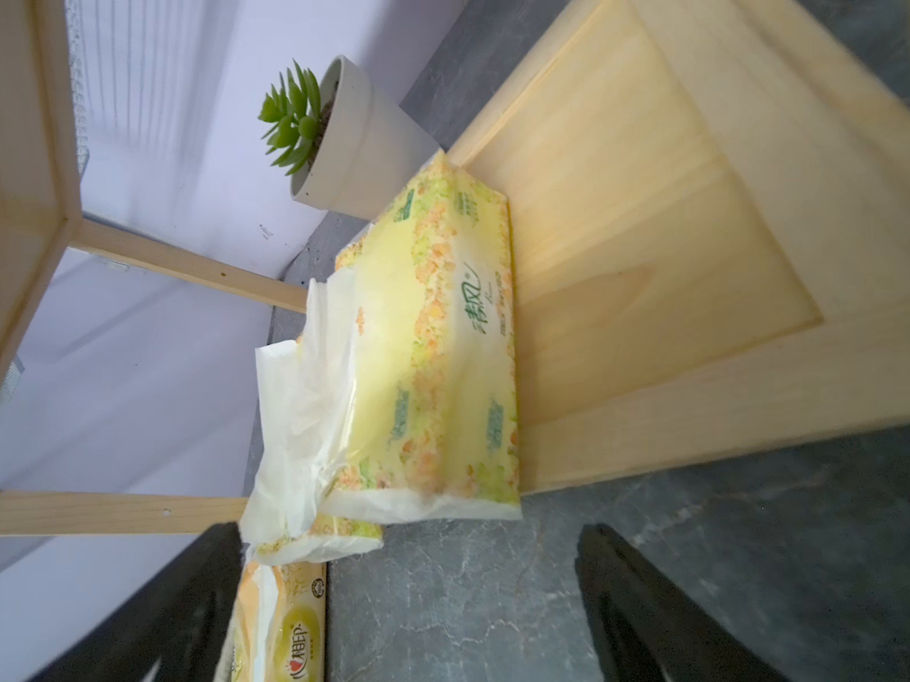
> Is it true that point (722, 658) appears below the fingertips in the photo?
yes
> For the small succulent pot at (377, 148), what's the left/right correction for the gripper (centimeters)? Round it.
left by 2
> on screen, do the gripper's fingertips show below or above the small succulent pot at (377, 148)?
below
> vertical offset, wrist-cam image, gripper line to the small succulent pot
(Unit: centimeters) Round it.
up by 8
